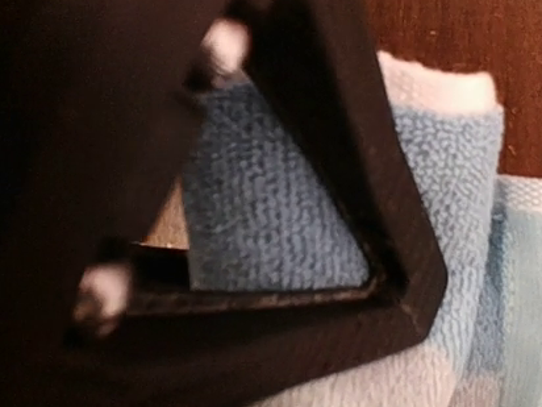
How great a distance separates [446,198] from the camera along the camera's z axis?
63 mm

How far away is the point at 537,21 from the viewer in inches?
3.34

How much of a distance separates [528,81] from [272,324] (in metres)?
0.08

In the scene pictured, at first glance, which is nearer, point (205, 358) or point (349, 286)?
point (205, 358)

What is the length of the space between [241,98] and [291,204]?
16 millimetres

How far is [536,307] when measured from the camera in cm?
7.8

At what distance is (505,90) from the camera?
0.09m

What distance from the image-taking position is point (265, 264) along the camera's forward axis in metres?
0.06

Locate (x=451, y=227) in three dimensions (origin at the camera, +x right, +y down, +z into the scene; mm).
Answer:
(28, 4, 65)

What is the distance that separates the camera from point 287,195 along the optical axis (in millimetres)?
61

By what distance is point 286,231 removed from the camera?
0.06 m

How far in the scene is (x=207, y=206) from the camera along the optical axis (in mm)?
63

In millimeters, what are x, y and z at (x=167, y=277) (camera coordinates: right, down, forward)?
(-18, 13, 77)

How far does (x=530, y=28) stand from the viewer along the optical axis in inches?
3.38

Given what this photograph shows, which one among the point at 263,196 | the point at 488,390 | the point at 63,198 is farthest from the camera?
the point at 488,390

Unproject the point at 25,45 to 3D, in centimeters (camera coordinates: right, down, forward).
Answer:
(-1.6, -1.0, 2.5)

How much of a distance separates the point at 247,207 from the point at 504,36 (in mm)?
74

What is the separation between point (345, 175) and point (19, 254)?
0.132 ft

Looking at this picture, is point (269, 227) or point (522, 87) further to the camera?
point (522, 87)

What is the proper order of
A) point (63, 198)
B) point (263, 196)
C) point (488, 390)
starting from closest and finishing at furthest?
point (63, 198) → point (263, 196) → point (488, 390)

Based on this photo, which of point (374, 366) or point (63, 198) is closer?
point (63, 198)
